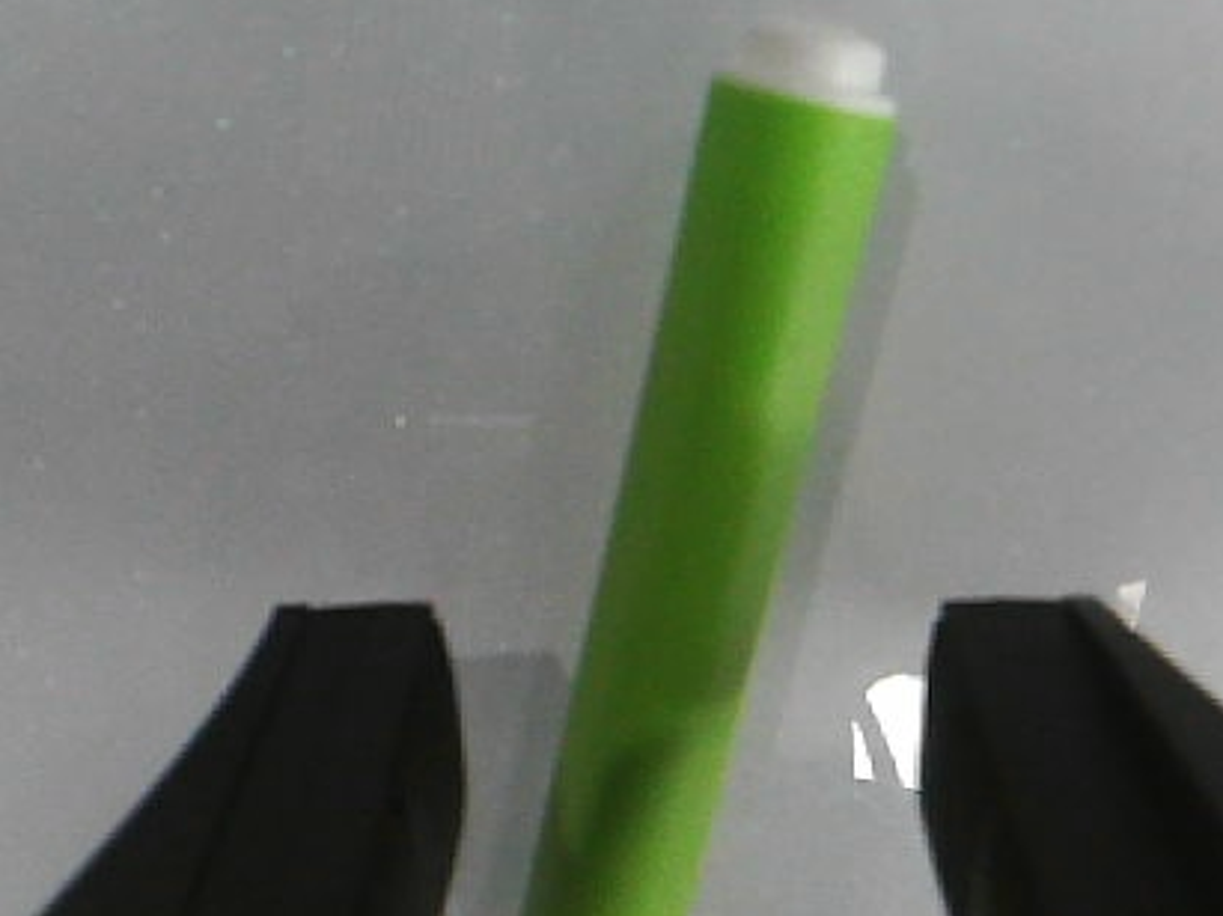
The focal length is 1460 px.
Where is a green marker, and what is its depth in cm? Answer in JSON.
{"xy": [798, 120], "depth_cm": 11.4}
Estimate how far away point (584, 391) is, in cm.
13.6
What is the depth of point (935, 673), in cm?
10.9
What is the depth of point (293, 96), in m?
0.132
